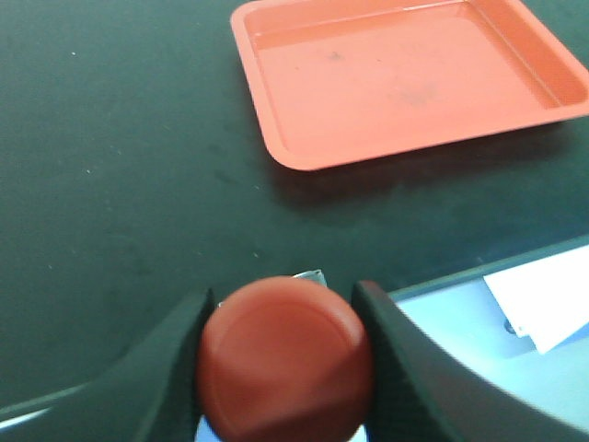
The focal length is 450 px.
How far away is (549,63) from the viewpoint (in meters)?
0.482

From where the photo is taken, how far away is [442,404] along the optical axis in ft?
0.222

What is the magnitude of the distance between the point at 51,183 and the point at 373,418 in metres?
0.415

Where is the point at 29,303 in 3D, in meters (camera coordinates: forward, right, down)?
(0.363, -0.202, 0.081)

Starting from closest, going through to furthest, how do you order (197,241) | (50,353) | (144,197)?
(50,353) < (197,241) < (144,197)

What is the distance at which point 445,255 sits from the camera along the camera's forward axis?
378 mm

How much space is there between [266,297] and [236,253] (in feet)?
0.945

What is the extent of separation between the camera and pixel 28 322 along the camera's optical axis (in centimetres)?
35.4

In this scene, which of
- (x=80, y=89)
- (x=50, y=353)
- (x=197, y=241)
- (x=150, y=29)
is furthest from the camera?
(x=150, y=29)

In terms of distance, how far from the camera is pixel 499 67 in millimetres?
508

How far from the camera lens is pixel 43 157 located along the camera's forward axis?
17.68 inches

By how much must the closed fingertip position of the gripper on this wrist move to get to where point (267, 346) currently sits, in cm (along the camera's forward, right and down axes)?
(-2.5, -0.4, 0.0)

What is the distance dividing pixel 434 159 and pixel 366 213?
9.3 cm

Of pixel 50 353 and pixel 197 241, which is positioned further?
pixel 197 241

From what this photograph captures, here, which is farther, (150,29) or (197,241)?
(150,29)

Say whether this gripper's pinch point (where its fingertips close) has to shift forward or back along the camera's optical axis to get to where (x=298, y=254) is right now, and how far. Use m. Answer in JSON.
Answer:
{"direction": "forward", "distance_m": 0.261}

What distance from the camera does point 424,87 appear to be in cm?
49.1

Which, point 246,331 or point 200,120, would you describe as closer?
point 246,331

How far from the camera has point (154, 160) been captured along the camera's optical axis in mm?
444

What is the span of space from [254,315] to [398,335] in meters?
0.030

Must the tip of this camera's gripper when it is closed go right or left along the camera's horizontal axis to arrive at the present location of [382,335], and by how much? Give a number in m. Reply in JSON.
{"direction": "right", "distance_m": 0.019}

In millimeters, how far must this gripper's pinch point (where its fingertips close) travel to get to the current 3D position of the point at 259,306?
24

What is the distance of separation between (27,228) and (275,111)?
0.257 metres

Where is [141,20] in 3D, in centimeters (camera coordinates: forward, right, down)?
(58.1, -18.3, -22.9)

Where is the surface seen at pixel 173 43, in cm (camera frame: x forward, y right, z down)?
(55.1, -13.5, -19.0)

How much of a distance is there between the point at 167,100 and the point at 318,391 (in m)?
0.445

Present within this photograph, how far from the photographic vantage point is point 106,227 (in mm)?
401
